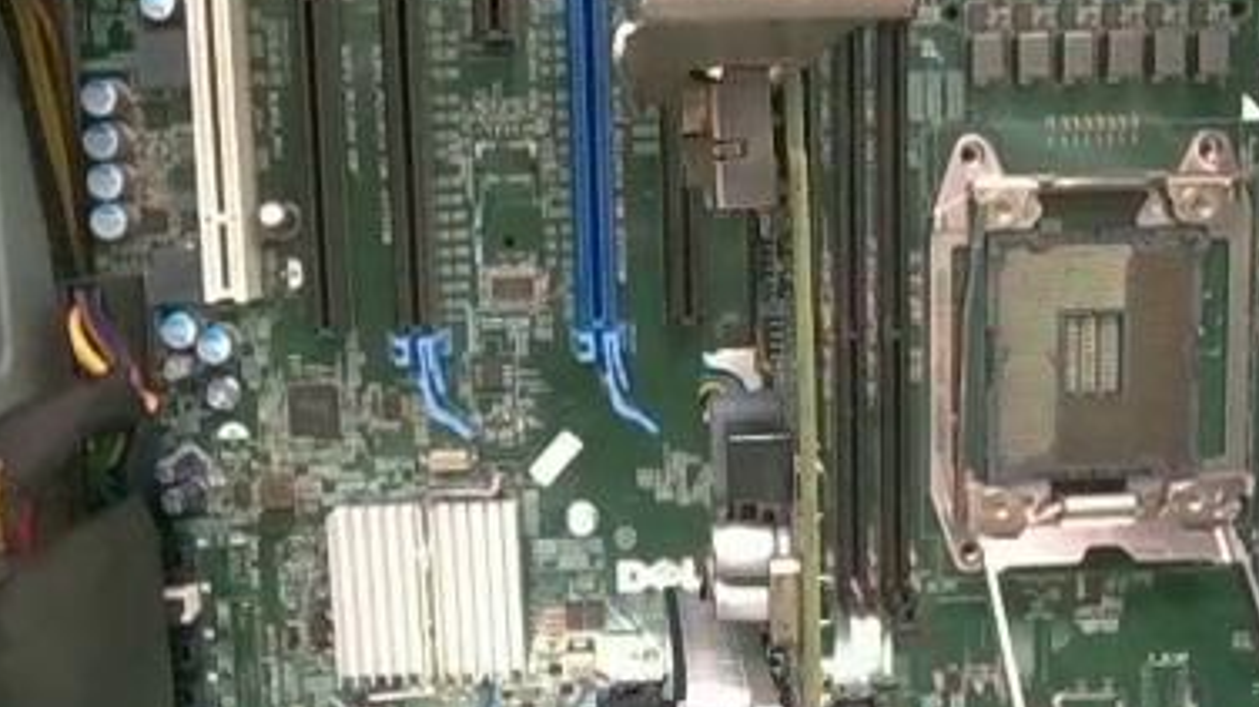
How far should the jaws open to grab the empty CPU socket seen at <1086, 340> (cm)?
About 7.7cm.
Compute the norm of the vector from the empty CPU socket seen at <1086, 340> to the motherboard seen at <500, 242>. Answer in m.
My estimate is 0.139m.
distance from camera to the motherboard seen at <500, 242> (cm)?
Roughly 30.4cm.
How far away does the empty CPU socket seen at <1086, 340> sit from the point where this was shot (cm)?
It's 30.9cm away.
